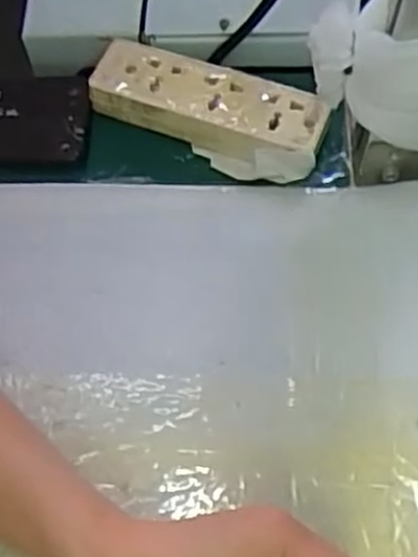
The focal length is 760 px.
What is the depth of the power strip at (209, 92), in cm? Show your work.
Edges: (93, 69), (321, 139)
Actual span ≈ 17.2 cm
Span in the image = √((321 - 93)² + (139 - 69)²) = 239 px
Depth = focal length × actual span / span in the image = 760 × 17.2 / 239 = 54.7 cm
